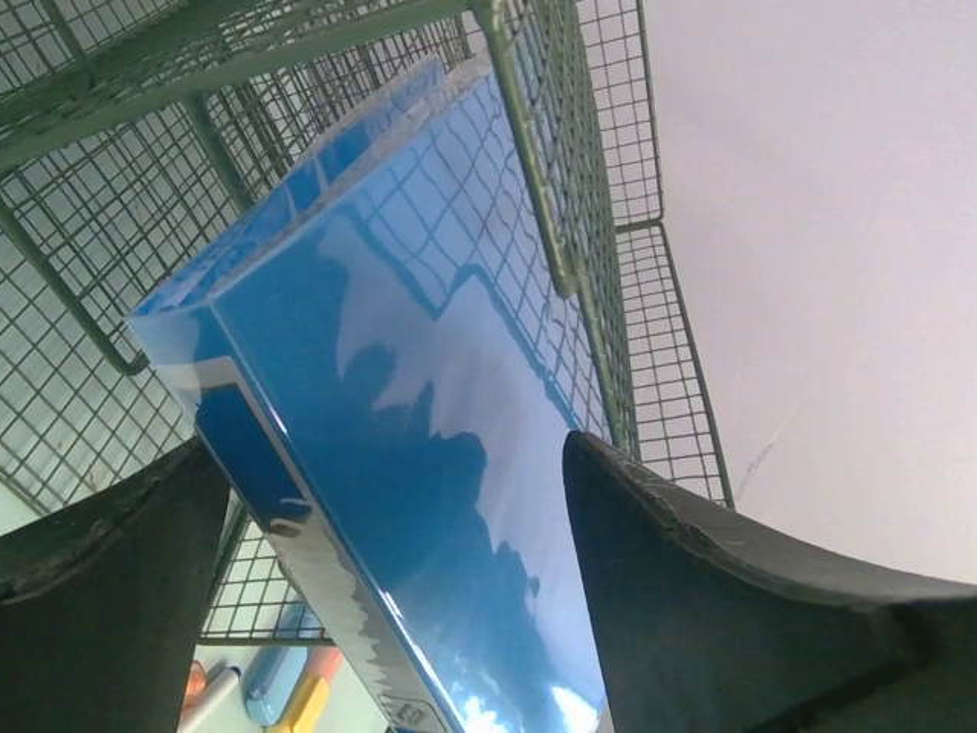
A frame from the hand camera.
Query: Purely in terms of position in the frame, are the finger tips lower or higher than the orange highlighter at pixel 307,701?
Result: higher
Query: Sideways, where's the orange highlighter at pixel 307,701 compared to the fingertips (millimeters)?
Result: 56 mm left
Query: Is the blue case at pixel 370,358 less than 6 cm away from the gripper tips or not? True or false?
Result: true
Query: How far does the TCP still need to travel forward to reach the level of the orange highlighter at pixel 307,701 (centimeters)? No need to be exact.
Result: roughly 1 cm
